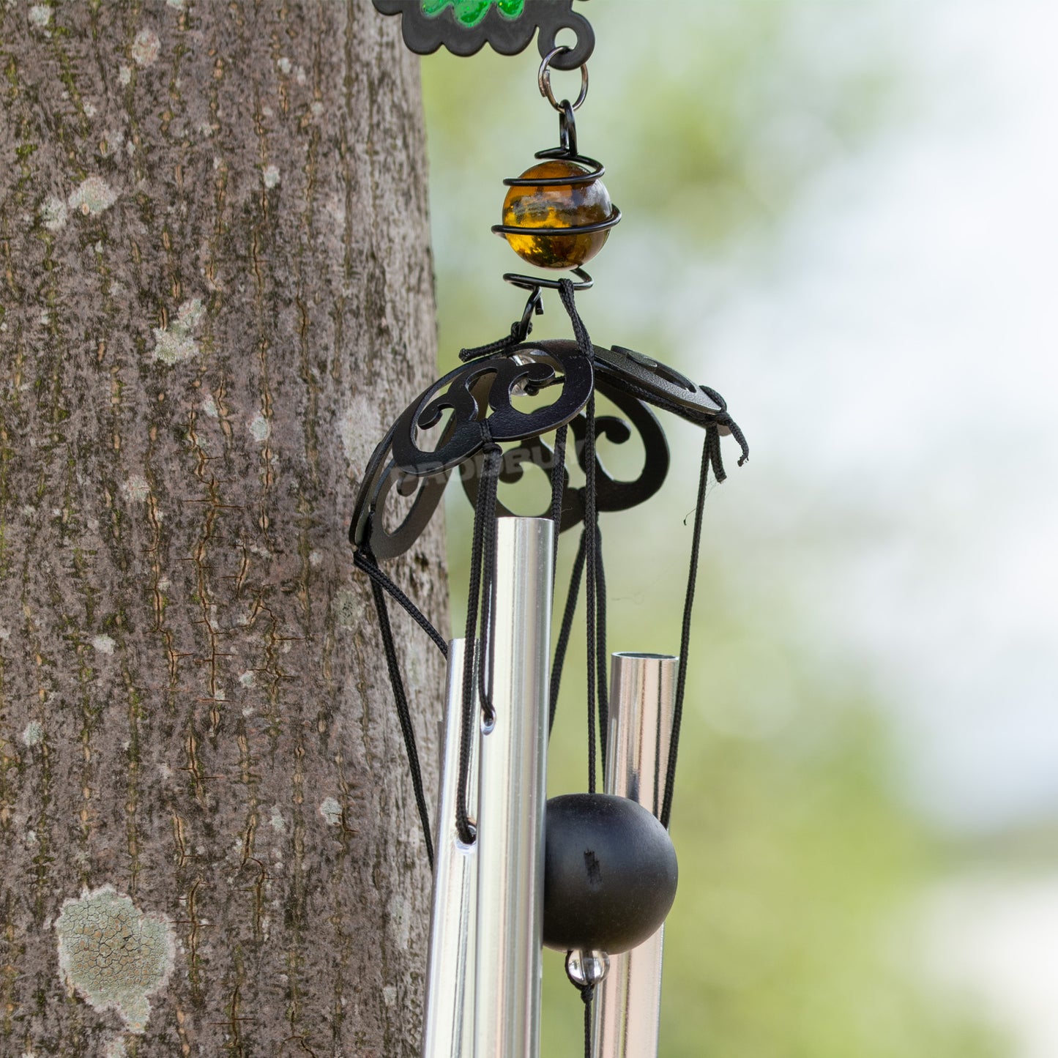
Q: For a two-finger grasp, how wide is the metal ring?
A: About 12 millimeters.
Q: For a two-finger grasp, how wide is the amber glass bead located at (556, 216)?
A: About 21 millimeters.
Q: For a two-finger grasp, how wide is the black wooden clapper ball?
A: About 28 millimeters.
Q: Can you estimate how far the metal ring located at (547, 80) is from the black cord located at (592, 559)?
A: About 92 millimeters.
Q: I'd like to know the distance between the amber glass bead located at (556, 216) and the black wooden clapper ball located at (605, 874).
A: About 124 millimeters.
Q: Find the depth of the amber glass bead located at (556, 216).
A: About 331 millimeters.
